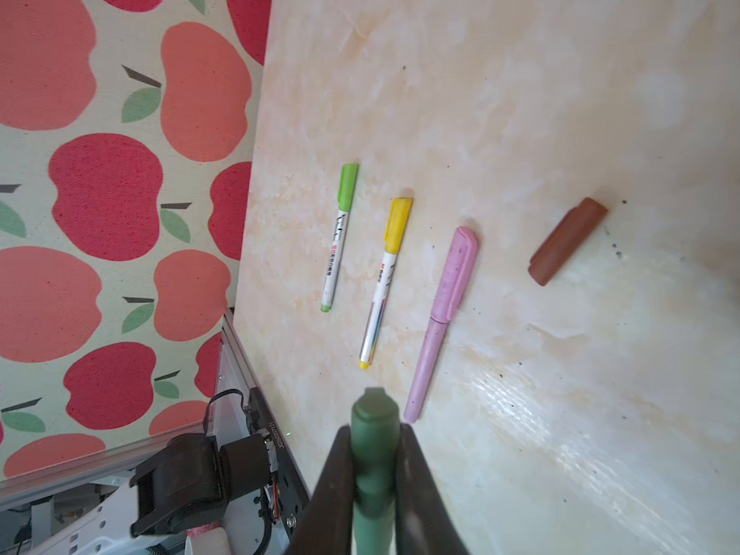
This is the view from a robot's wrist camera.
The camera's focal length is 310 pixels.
Operator: In terms of depth, which comes first from the camera: the surface at x=136, y=342 or the surface at x=527, y=83?
Robot: surface at x=527, y=83
Operator: The surface at x=408, y=315 — depth, in centimeters? Leave out the unit.
Robot: 23.9
Operator: What's the camera depth reading for the surface at x=601, y=376, in centimeters? Leave out the unit.
Robot: 14.3
Operator: Depth of the surface at x=283, y=430 from the viewer, in centimeters? Leave out the unit.
Robot: 42.9
Operator: Not the pixel distance, the real one: how far is the surface at x=168, y=349 from the surface at x=527, y=83, in centimeters? Leave out the unit.
Robot: 71.4
Operator: Depth estimate for the surface at x=304, y=345, please. Answer in centimeters. Leave out the unit.
Robot: 37.6
